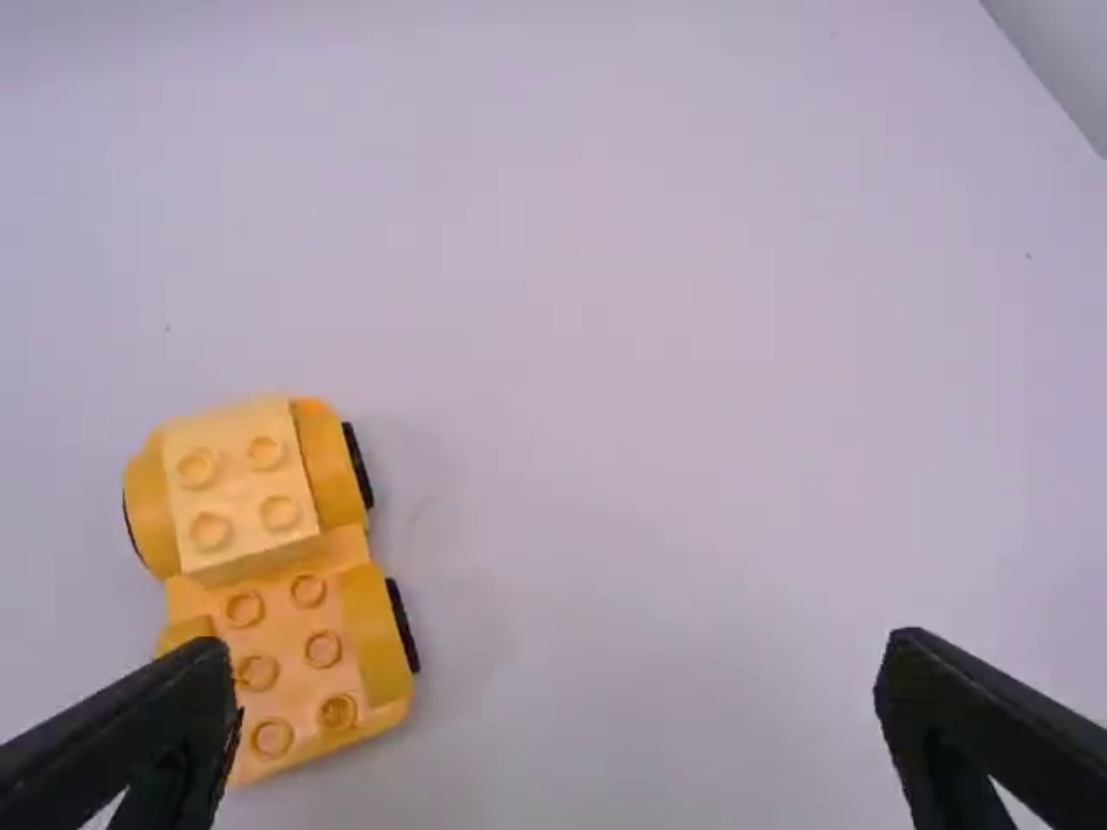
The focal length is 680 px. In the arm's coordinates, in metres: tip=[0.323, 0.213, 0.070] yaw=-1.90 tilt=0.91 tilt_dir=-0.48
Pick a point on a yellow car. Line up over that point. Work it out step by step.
Yellow car: at (268, 607)
Going straight down, the gripper lands at: (491, 708)
Gap right in the picture ~ -0.059 m
Gap up in the picture ~ 0.022 m
Picture right, in the arm's axes = (cos(yaw), sin(yaw)) = (cos(-1.90), sin(-1.90)) = (-0.323, -0.946)
Picture up, in the arm's axes = (-sin(yaw), cos(yaw)) = (0.946, -0.323)
Move = gap right * picture right + gap up * picture up = -0.059 * (-0.323, -0.946) + 0.022 * (0.946, -0.323) = (0.040, 0.049) m
New position = tip + move = (0.323, 0.213) + (0.040, 0.049) = (0.363, 0.262) m
Distance to move = sqrt(0.040**2 + 0.049**2) = 0.063 m
Lined up before moving (within 0.02 m)? 0.063 >= 0.02, so no
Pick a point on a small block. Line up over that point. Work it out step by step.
Small block: at (239, 488)
Going straight down, the gripper lands at: (491, 708)
Gap right in the picture ~ -0.067 m
Gap up in the picture ~ 0.047 m
Picture right, in the arm's axes = (cos(yaw), sin(yaw)) = (cos(-1.90), sin(-1.90)) = (-0.323, -0.946)
Picture up, in the arm's axes = (-sin(yaw), cos(yaw)) = (0.946, -0.323)
Move = gap right * picture right + gap up * picture up = -0.067 * (-0.323, -0.946) + 0.047 * (0.946, -0.323) = (0.066, 0.048) m
New position = tip + move = (0.323, 0.213) + (0.066, 0.048) = (0.389, 0.261) m
Distance to move = sqrt(0.066**2 + 0.048**2) = 0.082 m
Lined up before moving (within 0.02 m)? 0.082 >= 0.02, so no
